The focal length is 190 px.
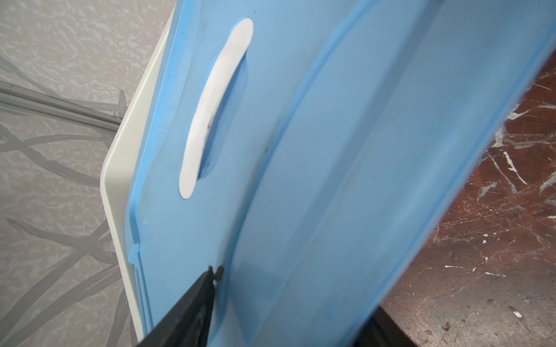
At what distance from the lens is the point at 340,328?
0.223 feet

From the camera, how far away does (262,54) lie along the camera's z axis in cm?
11.2

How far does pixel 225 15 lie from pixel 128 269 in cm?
23.4

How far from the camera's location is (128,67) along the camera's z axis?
1.426ft

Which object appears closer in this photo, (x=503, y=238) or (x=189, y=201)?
(x=189, y=201)

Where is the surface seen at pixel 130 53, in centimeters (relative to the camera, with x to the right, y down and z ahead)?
(-31.0, -23.7, 41.3)

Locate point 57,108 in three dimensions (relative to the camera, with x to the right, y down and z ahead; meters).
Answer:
(-0.491, -0.136, 0.435)

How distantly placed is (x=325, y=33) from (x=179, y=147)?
14.4cm

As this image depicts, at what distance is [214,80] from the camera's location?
0.141 m

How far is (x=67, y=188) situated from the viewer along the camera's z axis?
0.413 meters

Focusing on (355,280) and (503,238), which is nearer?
(355,280)

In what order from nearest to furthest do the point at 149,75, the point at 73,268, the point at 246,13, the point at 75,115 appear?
the point at 246,13 < the point at 149,75 < the point at 73,268 < the point at 75,115

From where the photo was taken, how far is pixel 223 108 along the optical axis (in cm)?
13.6

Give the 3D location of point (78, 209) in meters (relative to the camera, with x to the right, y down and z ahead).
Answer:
(-0.422, 0.073, 0.413)

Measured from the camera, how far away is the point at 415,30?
5.0cm

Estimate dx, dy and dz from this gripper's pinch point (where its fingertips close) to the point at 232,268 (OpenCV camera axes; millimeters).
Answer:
(-24, -2, 13)

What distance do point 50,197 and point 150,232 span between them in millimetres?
391

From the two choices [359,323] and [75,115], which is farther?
[75,115]

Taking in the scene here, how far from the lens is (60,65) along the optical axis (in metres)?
0.387

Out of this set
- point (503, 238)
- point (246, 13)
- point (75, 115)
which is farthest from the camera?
point (75, 115)

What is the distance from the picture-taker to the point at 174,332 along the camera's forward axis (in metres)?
0.062

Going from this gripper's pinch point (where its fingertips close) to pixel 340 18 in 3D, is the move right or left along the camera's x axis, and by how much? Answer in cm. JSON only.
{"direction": "right", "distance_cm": 2.4}

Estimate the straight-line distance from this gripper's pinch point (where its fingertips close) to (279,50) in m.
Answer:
0.110

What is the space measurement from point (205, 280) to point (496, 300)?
0.870 ft

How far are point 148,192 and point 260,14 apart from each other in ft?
0.600

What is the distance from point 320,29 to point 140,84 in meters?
0.255

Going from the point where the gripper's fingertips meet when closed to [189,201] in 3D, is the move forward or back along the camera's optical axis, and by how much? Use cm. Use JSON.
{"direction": "forward", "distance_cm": 5.1}
